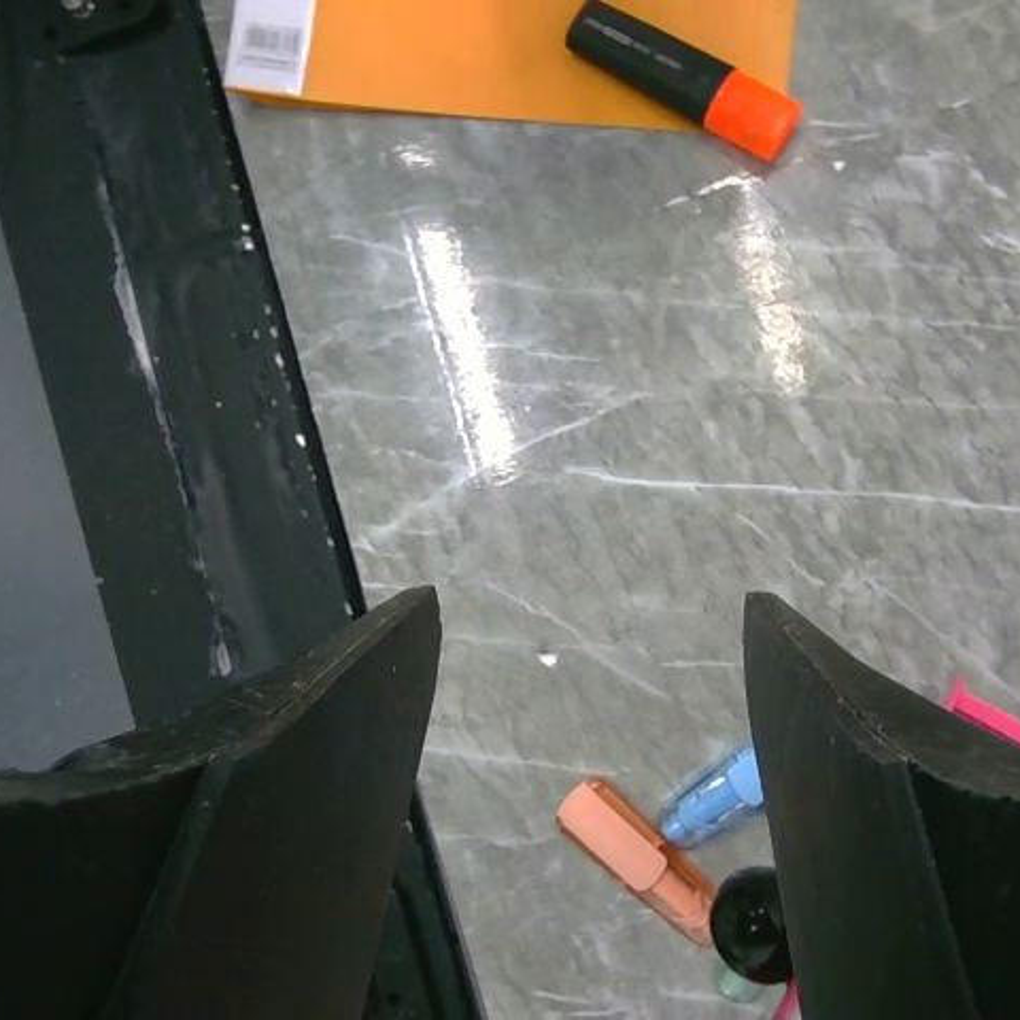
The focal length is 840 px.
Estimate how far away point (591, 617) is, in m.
0.361
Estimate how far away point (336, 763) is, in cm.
9.7
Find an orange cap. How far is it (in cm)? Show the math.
Position in the image: (753, 115)
Endpoints: (714, 95), (789, 135)
Size in the image = √((789 − 714)² + (135 − 95)²) = 85 px
Actual size ≈ 3.5 cm
Depth = focal length × actual size / size in the image = 840 × 3.5 / 85 = 34.6 cm
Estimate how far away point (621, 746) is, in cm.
35.8
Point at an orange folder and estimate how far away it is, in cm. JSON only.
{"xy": [464, 58], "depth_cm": 37.4}
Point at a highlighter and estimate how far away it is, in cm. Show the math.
Position in the image: (687, 79)
Endpoints: (666, 106), (697, 50)
Size in the image = √((697 − 666)² + (106 − 50)²) = 64 px
Actual size ≈ 2.5 cm
Depth = focal length × actual size / size in the image = 840 × 2.5 / 64 = 32.8 cm
